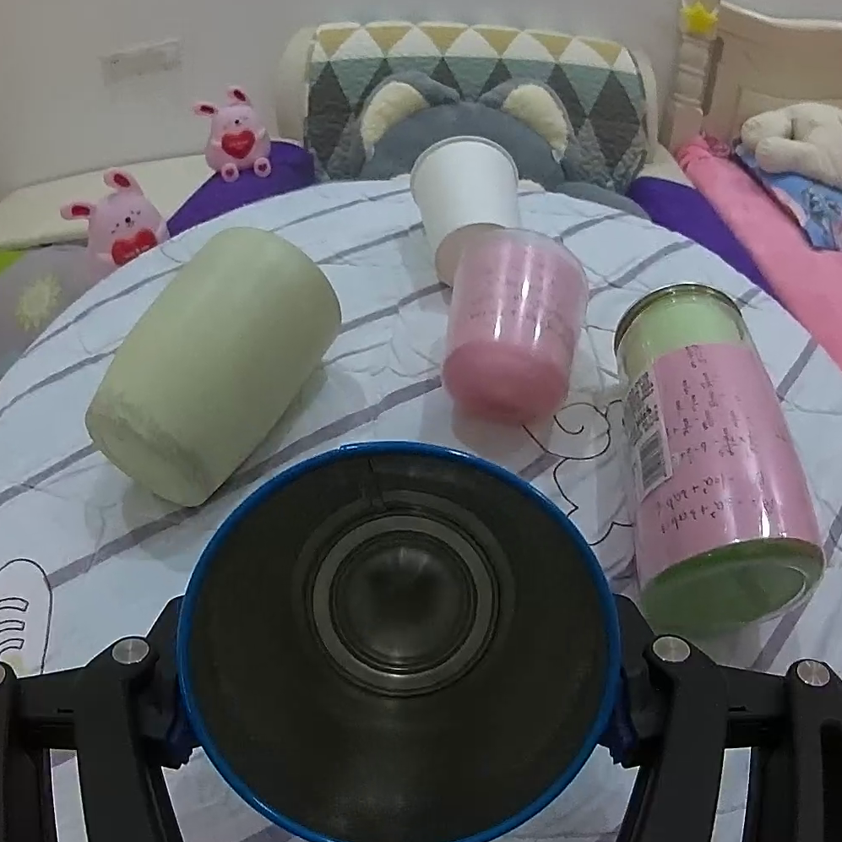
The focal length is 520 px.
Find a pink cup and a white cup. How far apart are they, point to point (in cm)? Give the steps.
Pink cup: at (518, 304), depth ≈ 20.5 cm
White cup: at (466, 181), depth ≈ 28.5 cm
Difference across the image ≈ 9.2 cm
Depth difference = 28.5 − 20.5 = 8.0 cm
Distance = √(difference across the image² + depth difference²) = √(9.2² + 8.0²) = 12.2 cm
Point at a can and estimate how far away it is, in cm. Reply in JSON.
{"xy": [729, 551], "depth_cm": 12.1}
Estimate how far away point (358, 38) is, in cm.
83.6
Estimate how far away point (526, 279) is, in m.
0.21
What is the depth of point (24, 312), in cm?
84.1
